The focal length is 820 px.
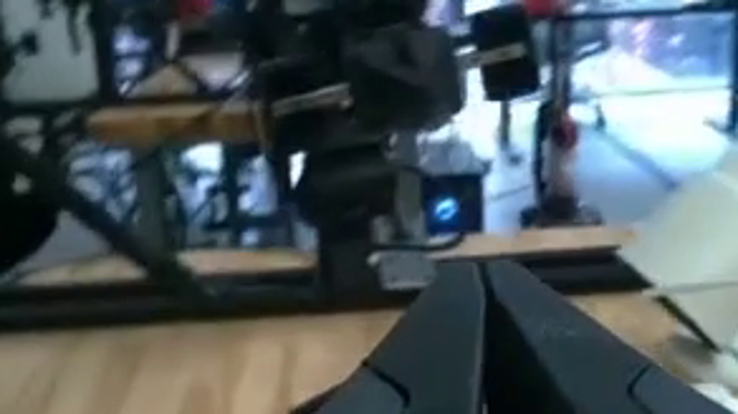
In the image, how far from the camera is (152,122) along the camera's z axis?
68.71 inches

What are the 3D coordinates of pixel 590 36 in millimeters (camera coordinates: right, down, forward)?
(1199, -923, 4348)

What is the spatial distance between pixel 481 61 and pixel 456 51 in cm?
1.9

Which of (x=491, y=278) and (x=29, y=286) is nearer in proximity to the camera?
(x=491, y=278)

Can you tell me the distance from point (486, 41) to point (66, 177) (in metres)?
0.416

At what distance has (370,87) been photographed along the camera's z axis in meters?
0.509

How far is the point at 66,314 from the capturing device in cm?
77.6

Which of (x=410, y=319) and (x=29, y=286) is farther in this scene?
(x=29, y=286)

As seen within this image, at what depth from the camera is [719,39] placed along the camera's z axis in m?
4.296

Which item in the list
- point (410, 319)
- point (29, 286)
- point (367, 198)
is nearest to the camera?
point (410, 319)

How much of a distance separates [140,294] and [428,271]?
273mm

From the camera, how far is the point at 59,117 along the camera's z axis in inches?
72.31

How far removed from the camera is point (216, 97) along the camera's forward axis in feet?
6.221

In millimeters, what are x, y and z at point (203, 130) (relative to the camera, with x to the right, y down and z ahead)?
(-345, -165, 1755)

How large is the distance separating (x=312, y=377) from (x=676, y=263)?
29.2 cm

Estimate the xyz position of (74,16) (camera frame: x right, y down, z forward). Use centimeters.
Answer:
(-86.1, -56.3, 244.1)

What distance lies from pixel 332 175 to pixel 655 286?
28.6 cm

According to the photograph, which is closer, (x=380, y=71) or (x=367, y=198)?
(x=380, y=71)

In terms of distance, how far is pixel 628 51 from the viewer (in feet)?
14.283

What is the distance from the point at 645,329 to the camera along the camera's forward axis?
0.692 m

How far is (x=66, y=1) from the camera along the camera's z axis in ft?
8.000

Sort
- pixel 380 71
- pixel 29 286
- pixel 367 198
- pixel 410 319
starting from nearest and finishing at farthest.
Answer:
pixel 410 319
pixel 380 71
pixel 367 198
pixel 29 286
